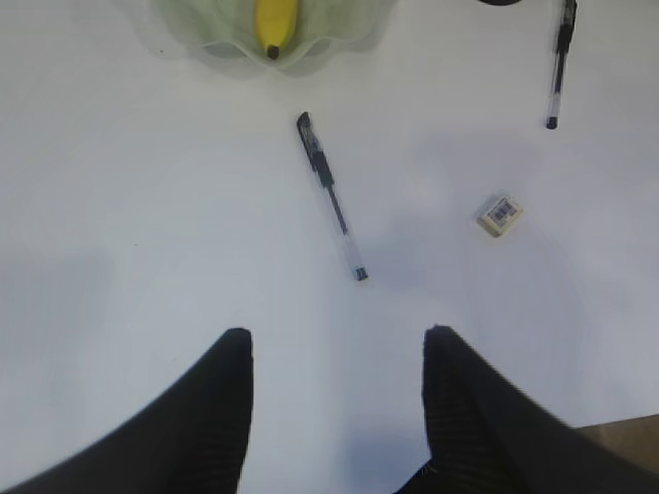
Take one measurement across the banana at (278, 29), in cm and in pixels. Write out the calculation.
Physical span ≈ 3.2 cm
Opposite edges: (255, 29), (295, 29)
Span in pixels = 295 − 255 = 40 px
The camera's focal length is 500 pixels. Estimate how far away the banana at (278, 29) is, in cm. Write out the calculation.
Distance from the camera = focal length × physical span / span in pixels = 500 × 3.2 / 40 = 40.0 cm
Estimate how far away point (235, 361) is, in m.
0.100
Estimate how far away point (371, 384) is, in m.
0.384
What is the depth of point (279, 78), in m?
0.446
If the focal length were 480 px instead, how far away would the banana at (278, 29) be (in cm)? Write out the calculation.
Distance from the camera = focal length × physical span / span in pixels = 480 × 3.2 / 40 = 38.4 cm
